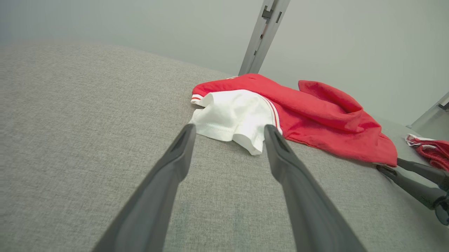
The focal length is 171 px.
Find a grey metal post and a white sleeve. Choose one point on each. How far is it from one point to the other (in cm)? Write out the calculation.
Grey metal post: at (263, 34), depth ≈ 61.1 cm
White sleeve: at (231, 116), depth ≈ 19.9 cm
Offset across the image ≈ 33.2 cm
Depth offset = 61.1 - 19.9 = 41.2 cm
Total distance = √(offset across the image² + depth offset²) = √(33.2² + 41.2²) = 52.9 cm
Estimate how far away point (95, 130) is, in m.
0.176
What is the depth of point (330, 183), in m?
0.209
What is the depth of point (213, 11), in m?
0.553
